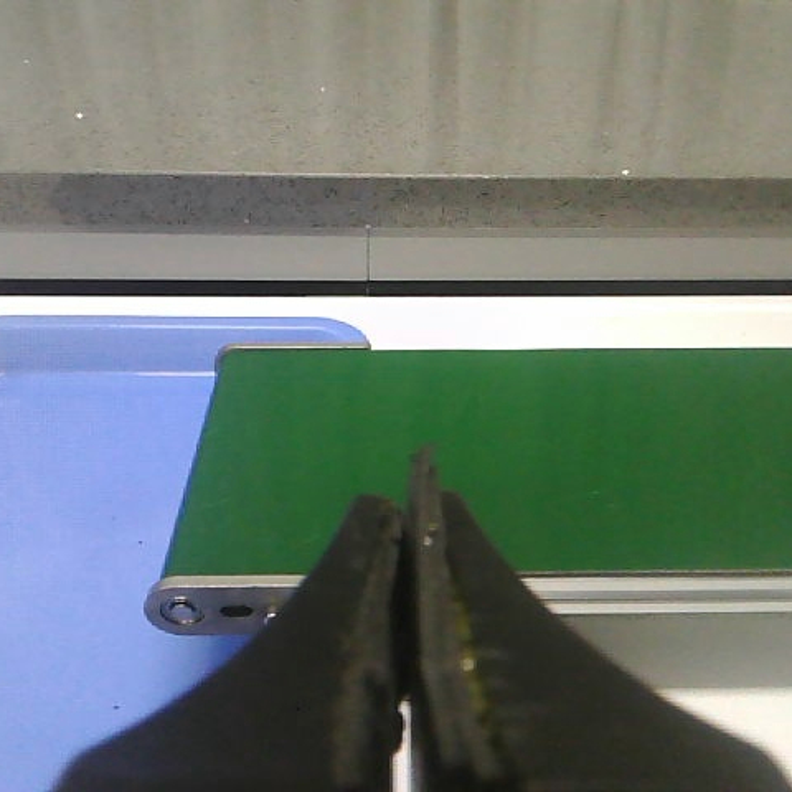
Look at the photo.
With 700mm more along my pointing direction, would I still be short of the blue tray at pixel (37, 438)?
No.
Test item: indicate whether the blue tray is located left or right of the gripper.
Left.
